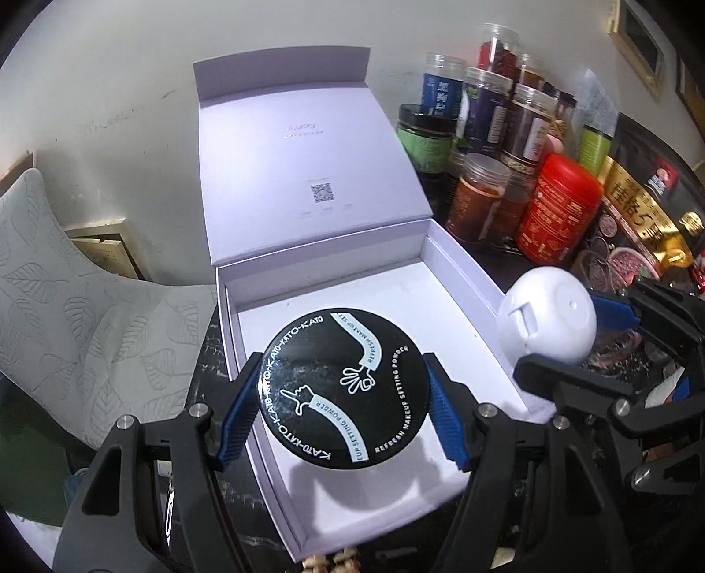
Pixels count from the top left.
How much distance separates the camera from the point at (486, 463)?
5.1 cm
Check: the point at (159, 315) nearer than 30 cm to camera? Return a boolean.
false
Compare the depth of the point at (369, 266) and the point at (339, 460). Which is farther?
the point at (369, 266)
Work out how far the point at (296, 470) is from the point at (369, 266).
21.1 cm
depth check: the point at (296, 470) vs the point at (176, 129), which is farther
the point at (176, 129)
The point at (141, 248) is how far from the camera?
59.3 cm
